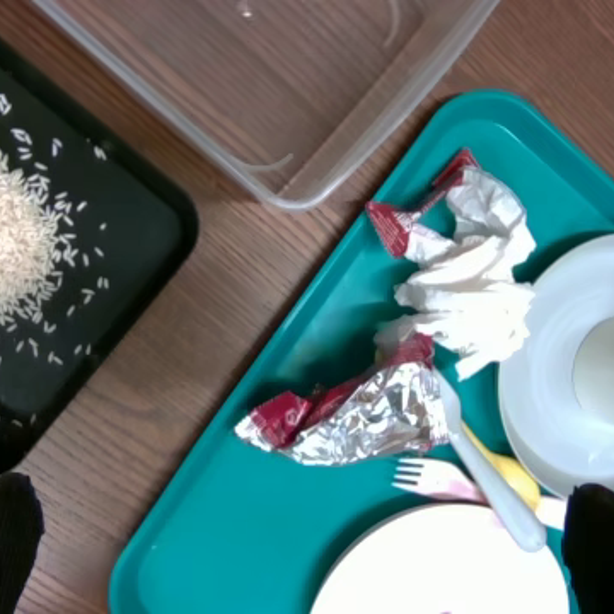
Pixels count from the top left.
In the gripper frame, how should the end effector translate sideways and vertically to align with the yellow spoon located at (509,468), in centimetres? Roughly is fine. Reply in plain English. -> It's 13 cm right and 18 cm down in the gripper's frame.
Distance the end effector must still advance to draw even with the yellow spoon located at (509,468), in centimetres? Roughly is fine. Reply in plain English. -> About 21 cm, forward only.
